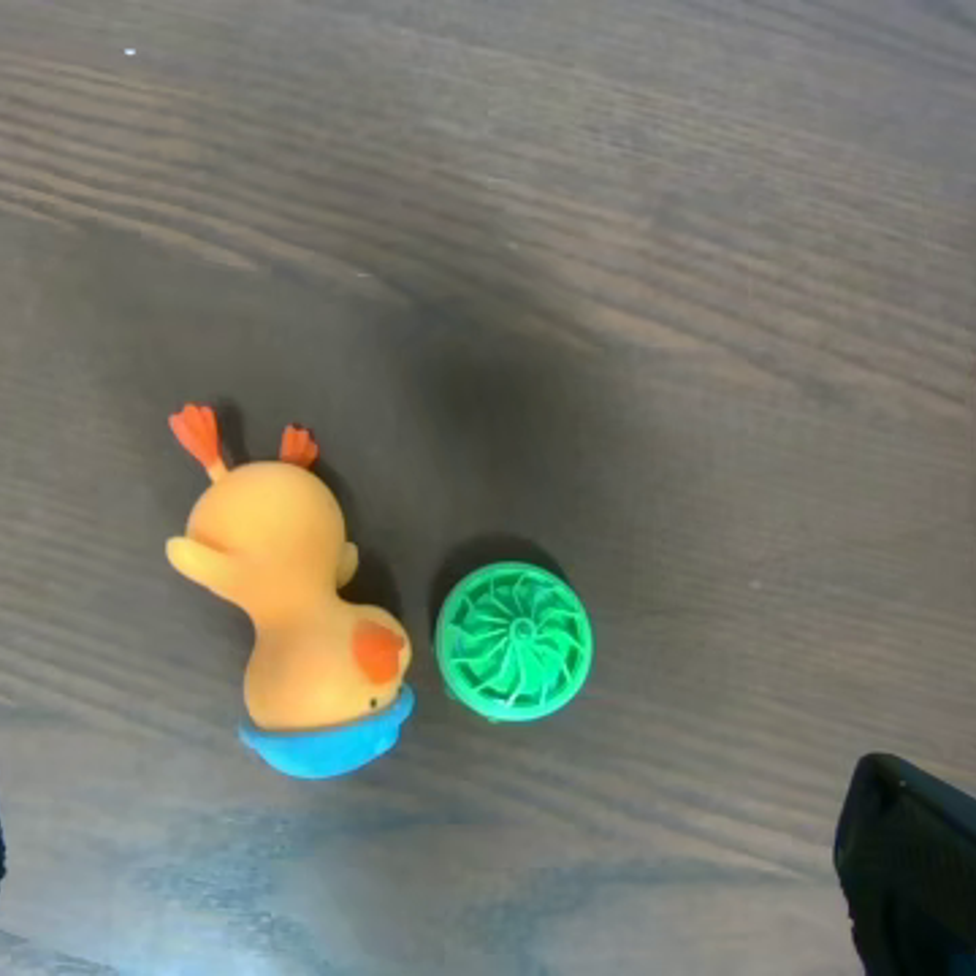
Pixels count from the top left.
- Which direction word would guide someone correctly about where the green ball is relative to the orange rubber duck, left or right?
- Right.
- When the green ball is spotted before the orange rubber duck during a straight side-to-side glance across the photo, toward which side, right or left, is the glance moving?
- Left.
